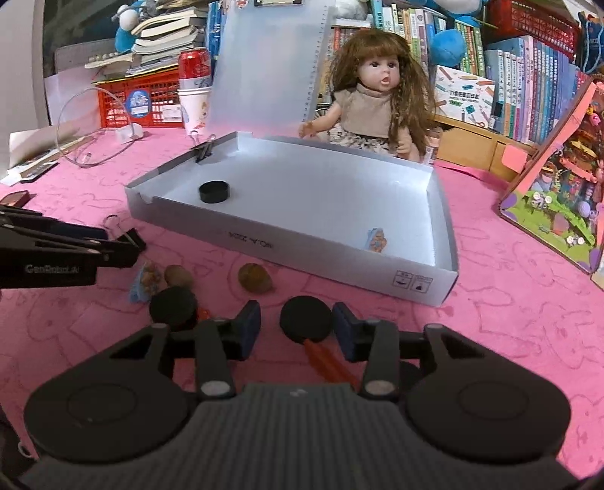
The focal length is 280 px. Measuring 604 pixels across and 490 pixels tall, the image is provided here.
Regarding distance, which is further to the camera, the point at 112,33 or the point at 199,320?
the point at 112,33

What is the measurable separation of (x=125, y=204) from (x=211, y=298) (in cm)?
18.8

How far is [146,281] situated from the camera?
0.557 feet

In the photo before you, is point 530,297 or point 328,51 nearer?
point 530,297

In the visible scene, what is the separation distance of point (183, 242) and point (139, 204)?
0.213 feet

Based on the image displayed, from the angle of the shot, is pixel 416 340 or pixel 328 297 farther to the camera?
pixel 328 297

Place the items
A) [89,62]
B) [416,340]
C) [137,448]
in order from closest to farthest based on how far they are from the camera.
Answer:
[137,448]
[416,340]
[89,62]

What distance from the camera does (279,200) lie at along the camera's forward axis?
29.7 cm

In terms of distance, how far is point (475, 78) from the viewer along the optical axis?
1.219 ft

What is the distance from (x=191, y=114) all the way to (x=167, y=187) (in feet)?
0.96

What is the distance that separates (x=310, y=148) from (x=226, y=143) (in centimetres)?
12.4

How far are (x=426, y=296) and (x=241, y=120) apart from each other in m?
0.45

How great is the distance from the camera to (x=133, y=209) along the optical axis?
9.76 inches

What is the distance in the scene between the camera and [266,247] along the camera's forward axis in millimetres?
208

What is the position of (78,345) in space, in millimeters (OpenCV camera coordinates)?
(-146, 70, 135)

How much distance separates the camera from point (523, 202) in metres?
0.29

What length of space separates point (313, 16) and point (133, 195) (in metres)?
0.43

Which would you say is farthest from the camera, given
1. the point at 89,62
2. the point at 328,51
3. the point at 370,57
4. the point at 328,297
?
the point at 89,62

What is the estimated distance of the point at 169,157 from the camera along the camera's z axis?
0.40 metres

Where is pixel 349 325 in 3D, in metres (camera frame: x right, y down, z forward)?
(0.019, 0.032, 0.101)

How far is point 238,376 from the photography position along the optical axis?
5.53 inches

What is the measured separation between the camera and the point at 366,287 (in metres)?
0.20

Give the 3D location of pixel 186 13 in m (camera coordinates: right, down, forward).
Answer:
(-0.237, -0.482, 0.416)
